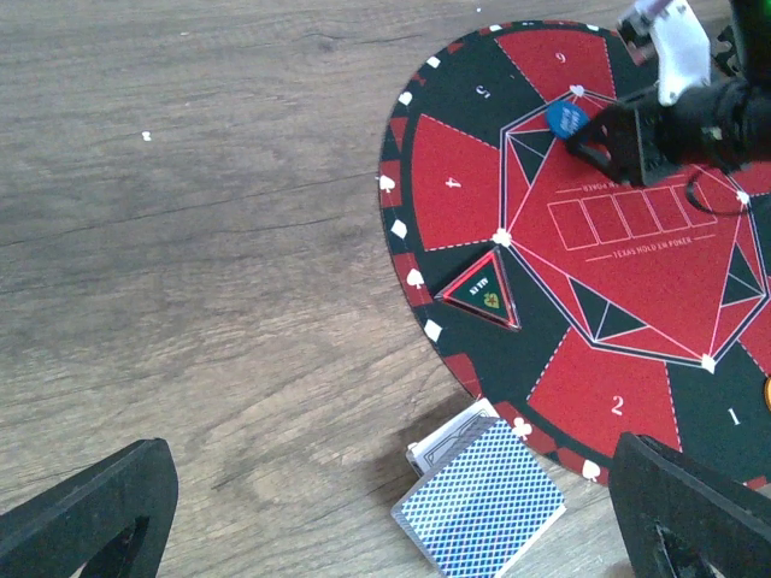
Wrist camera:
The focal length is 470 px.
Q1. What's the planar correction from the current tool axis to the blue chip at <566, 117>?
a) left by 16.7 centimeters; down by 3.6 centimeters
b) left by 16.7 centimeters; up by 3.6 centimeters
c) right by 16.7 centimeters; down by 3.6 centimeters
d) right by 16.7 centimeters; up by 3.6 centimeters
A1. d)

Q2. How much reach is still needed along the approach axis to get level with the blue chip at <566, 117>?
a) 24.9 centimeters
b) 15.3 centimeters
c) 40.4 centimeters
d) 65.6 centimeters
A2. c)

